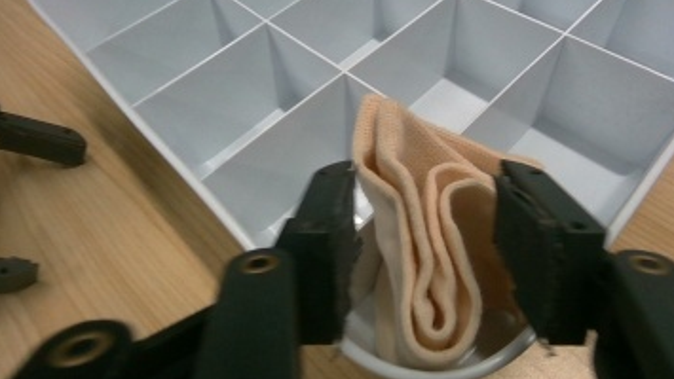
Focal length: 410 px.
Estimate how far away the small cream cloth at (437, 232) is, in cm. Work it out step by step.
Actual size ≈ 6.3 cm
Endpoints: (428, 369), (445, 129)
Size in the image = √((445 - 428)² + (369 - 129)²) = 241 px
Depth = focal length · actual size / size in the image = 410 · 6.3 / 241 = 10.7 cm
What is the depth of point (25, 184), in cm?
24.3
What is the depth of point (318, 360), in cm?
17.0
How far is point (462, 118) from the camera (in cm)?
23.3
